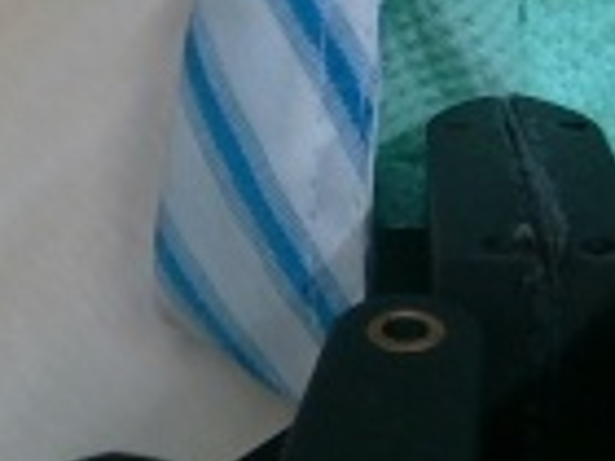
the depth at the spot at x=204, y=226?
Roughly 9.5 centimetres.

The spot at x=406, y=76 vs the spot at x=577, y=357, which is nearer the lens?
The spot at x=577, y=357.

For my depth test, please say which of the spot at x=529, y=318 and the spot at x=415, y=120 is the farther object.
The spot at x=415, y=120.

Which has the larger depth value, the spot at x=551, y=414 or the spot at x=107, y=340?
The spot at x=107, y=340.

